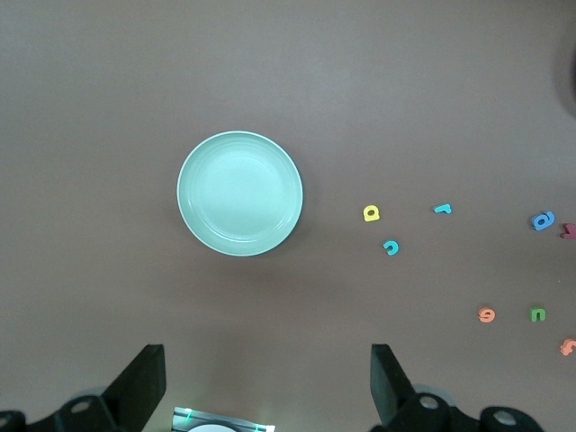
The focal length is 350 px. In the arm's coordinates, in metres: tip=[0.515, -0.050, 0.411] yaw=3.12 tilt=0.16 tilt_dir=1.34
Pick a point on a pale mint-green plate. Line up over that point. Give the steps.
Pale mint-green plate: at (238, 191)
Going straight down, the gripper lands at: (292, 196)
Gap right in the picture ~ -0.087 m
Gap up in the picture ~ 0.008 m
Picture right, in the arm's axes = (cos(yaw), sin(yaw)) = (cos(3.12), sin(3.12)) = (-1.000, 0.022)
Picture up, in the arm's axes = (-sin(yaw), cos(yaw)) = (-0.022, -1.000)
Move = gap right * picture right + gap up * picture up = -0.087 * (-1.000, 0.022) + 0.008 * (-0.022, -1.000) = (0.087, -0.010) m
New position = tip + move = (0.515, -0.050) + (0.087, -0.010) = (0.602, -0.060) m
Length of the move = sqrt(0.087**2 + (-0.010)**2) = 0.088 m
Lined up before moving (within 0.02 m)? 0.088 >= 0.02, so no
